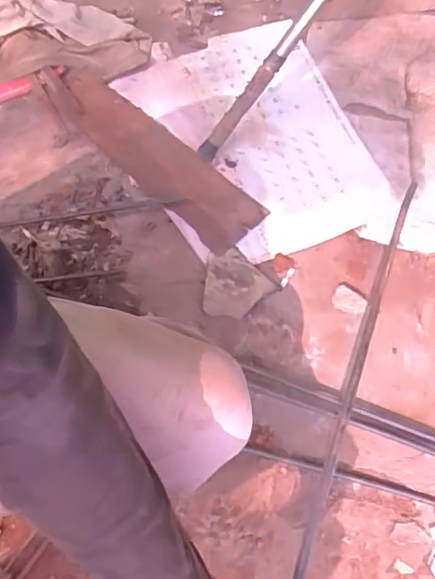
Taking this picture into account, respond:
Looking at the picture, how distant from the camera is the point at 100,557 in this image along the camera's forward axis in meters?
0.315

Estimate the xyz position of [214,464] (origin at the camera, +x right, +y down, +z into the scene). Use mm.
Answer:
(-6, 150, 473)

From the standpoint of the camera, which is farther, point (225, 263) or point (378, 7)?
point (378, 7)

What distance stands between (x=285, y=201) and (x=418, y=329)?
25.5cm

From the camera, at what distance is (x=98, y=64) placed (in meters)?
0.858

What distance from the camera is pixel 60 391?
11.63 inches

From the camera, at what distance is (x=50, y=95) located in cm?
83.5

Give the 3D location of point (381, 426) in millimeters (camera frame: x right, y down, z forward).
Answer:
(198, 170, 716)

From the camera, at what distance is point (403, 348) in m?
0.764

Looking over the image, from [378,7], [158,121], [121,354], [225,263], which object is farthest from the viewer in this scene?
[378,7]

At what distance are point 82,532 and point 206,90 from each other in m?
0.739

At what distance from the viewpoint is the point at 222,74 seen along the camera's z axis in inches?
35.09

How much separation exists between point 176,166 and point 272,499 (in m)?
0.478

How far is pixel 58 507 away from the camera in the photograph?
0.305 meters

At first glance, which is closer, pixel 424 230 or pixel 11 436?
pixel 11 436

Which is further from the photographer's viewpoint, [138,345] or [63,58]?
[63,58]

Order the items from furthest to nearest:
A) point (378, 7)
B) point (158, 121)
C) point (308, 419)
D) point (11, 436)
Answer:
1. point (378, 7)
2. point (158, 121)
3. point (308, 419)
4. point (11, 436)

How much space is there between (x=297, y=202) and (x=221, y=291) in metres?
0.189

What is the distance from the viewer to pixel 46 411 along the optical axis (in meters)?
0.286

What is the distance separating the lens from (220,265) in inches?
30.64

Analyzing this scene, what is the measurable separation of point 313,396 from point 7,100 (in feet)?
2.069

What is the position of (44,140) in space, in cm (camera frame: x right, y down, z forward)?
(-27.2, -23.2, 81.7)

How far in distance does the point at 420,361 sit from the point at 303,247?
0.214m
